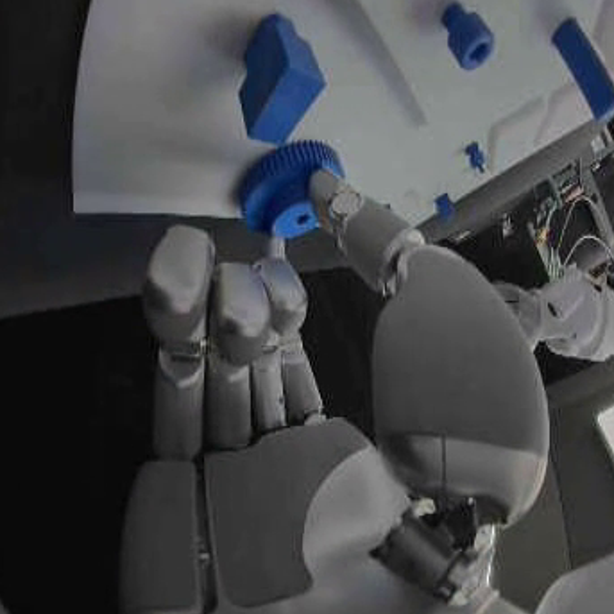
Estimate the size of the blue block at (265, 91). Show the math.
Real size ≈ 2.4 cm
Endpoints: (244, 121), (303, 39)
Apparent size = √((303 - 244)² + (121 - 39)²) = 101 px
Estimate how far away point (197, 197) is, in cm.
11.2
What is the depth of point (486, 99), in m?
0.115
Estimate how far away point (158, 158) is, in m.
0.079
